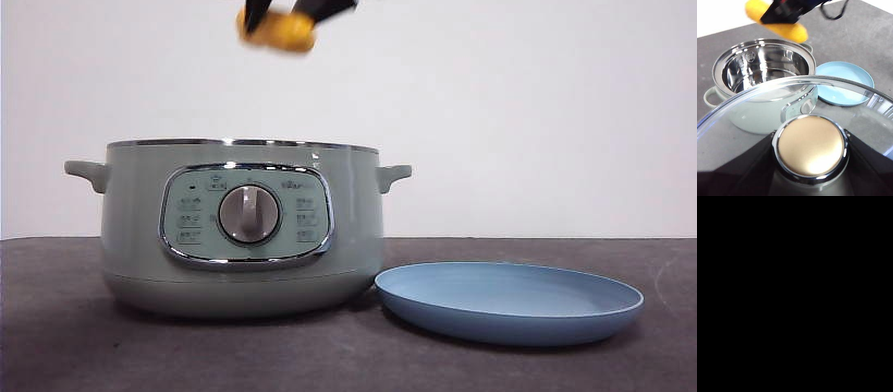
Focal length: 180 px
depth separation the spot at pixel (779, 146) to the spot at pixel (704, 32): 73 centimetres
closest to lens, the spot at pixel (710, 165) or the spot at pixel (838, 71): The spot at pixel (710, 165)
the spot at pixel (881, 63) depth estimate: 67 centimetres
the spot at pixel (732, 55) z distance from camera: 49 centimetres
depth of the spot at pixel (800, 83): 21 centimetres
